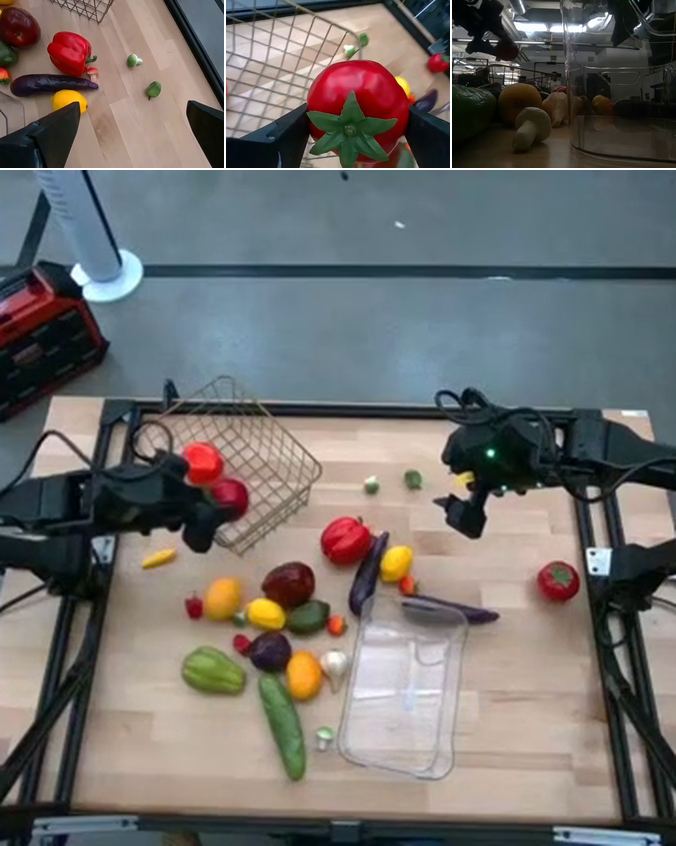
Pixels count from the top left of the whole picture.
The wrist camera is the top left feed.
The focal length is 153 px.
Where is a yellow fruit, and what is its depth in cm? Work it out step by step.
Location: (68, 98)
Edge pixels: (50, 98), (87, 103)
Apparent size = √((87 − 50)² + (103 − 98)²) = 37 px
Physical size ≈ 7.0 cm
Distance from the camera = focal length × physical size ÷ apparent size = 153 × 7.0 ÷ 37 = 28.9 cm
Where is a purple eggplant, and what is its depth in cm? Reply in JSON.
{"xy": [47, 84], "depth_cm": 29.0}
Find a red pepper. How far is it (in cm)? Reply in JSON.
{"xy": [69, 51], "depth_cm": 27.4}
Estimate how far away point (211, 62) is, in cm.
36.0
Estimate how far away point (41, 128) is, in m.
0.067
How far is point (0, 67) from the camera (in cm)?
30.2
